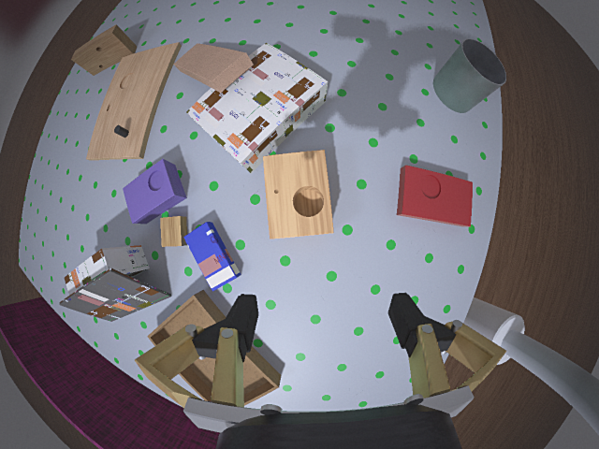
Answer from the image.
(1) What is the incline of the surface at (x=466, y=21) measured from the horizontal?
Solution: 0°.
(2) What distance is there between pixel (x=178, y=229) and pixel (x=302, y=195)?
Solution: 6 inches.
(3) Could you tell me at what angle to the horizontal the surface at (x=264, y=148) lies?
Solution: 90°.
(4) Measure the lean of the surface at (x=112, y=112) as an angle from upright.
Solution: 89°.
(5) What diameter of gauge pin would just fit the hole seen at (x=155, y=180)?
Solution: 1 inch.
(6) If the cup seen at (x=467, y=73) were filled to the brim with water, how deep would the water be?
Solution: 3 inches.
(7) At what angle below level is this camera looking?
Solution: 87°.
